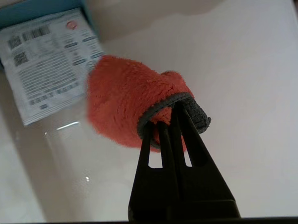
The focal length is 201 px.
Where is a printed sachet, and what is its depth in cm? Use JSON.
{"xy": [45, 59], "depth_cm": 22.5}
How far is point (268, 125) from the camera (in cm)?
27.3
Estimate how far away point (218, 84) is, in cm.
26.9
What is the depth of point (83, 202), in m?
0.279
